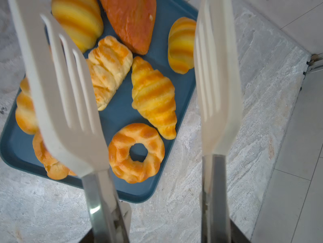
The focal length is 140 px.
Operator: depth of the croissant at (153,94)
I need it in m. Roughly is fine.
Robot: 0.23
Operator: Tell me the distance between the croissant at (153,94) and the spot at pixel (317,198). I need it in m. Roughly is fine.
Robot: 0.44
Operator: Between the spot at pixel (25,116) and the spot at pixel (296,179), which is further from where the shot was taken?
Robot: spot at pixel (296,179)
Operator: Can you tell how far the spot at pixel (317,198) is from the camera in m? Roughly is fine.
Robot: 0.31
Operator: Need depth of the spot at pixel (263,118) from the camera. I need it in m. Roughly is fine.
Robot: 0.35
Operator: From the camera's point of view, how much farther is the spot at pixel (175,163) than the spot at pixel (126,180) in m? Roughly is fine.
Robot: 0.05
